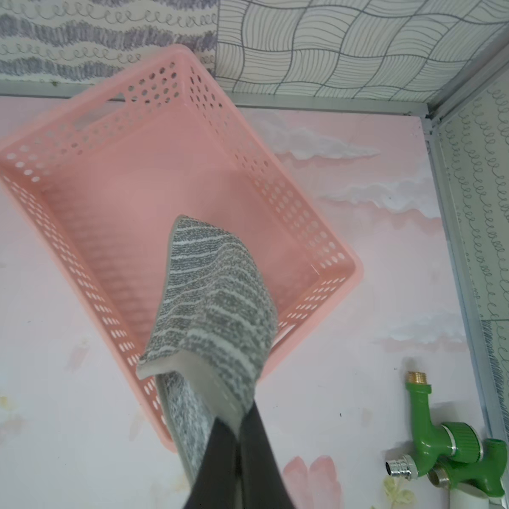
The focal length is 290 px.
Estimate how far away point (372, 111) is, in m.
0.479
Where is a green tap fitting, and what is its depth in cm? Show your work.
Position in the image: (482, 474)
Edges: (437, 463), (504, 469)
Size in the image = sqrt((504 - 437)^2 + (469 - 463)^2) = 67 px
Physical size: about 7.9 cm
Distance from the camera = focal length * physical size / size in the image = 290 * 7.9 / 67 = 34.2 cm
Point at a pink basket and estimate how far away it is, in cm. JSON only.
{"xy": [112, 166], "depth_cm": 38.4}
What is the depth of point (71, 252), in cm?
33.2
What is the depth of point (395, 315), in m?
0.389
